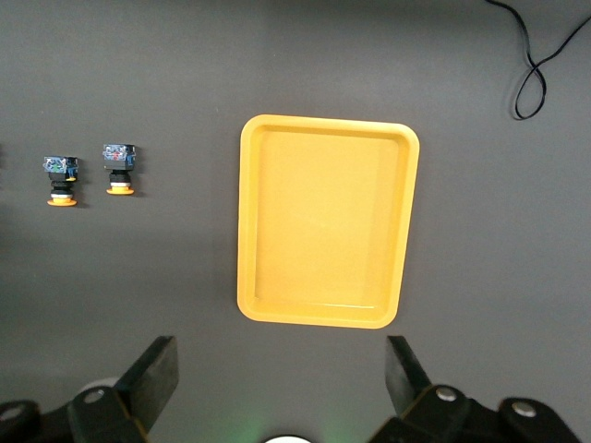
Measured from the camera, the spot at pixel (148,248) is 60.9 centimeters away.
As far as I can tell, the spot at pixel (139,186) is 58.5 centimeters from the camera.
Measured from the camera, the spot at pixel (457,243) is 59.0 centimeters away.
From the camera's viewpoint, the closer of the spot at pixel (126,72) and the spot at pixel (37,299) is the spot at pixel (126,72).
From where the picture was taken, the spot at pixel (570,292) is about 60.5 centimeters away.
A string stretched from the spot at pixel (570,292) to the spot at pixel (74,183) would measure 85.5 centimeters.
Along the camera's viewing axis, the spot at pixel (74,183) is 58.6 centimeters out.
